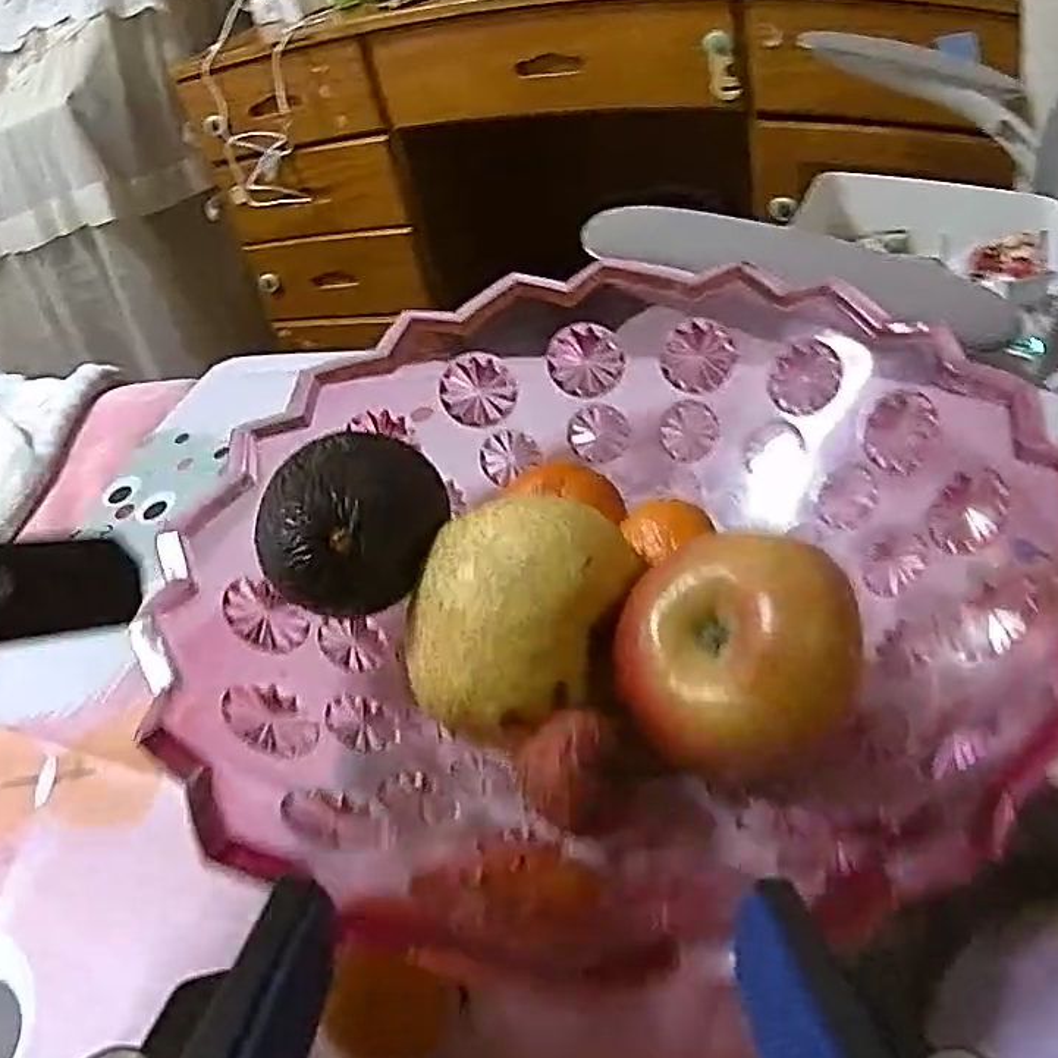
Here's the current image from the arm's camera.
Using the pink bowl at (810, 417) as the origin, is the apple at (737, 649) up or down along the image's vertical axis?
Down

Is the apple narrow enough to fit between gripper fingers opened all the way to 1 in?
No

